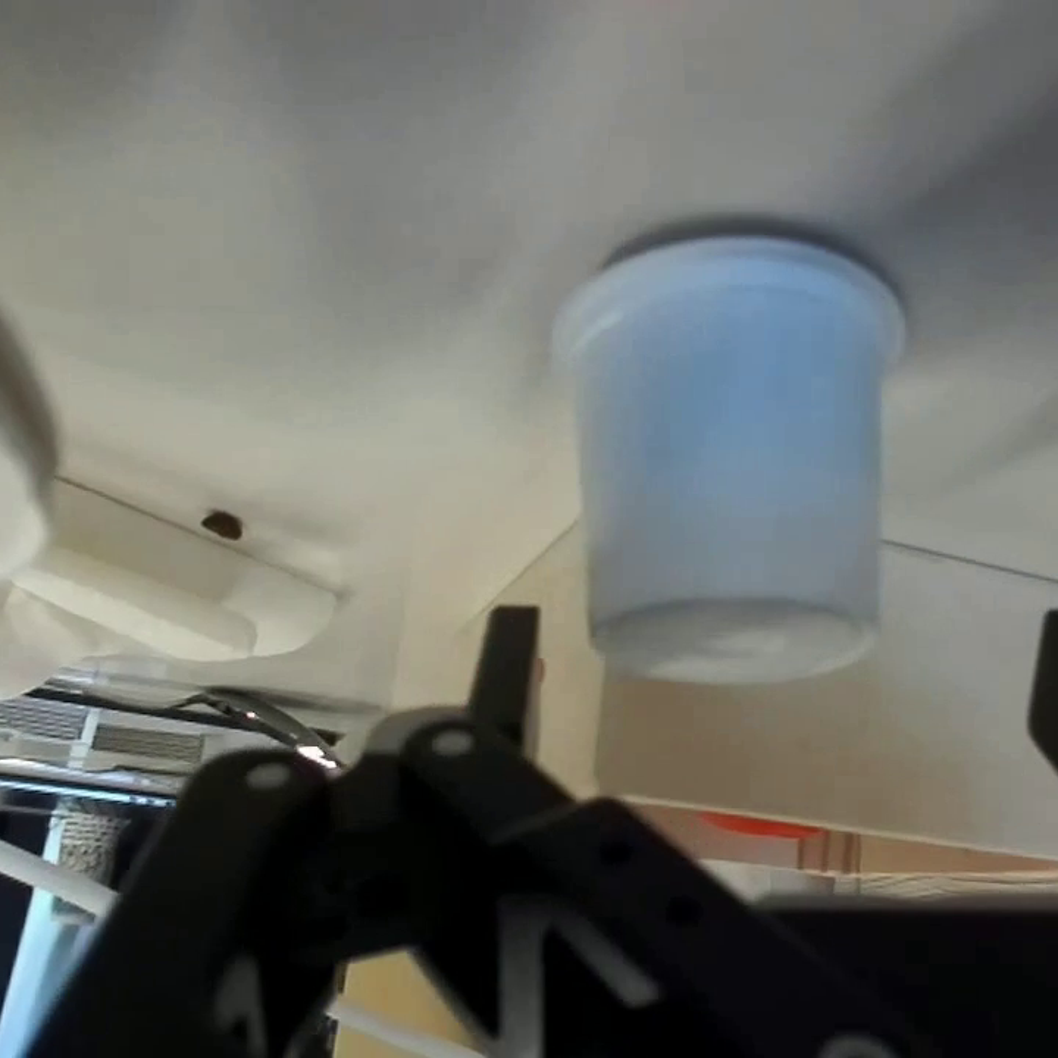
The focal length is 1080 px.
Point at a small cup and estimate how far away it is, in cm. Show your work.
Position in the image: (729, 456)
Edge pixels: (728, 224), (728, 684)
Span in pixels = 684 − 224 = 460 px
True span ≈ 6.3 cm
Depth = focal length × true span ÷ span in pixels = 1080 × 6.3 ÷ 460 = 14.8 cm
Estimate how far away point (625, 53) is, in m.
0.112
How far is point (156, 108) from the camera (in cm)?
12.6
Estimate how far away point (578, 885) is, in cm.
8.8
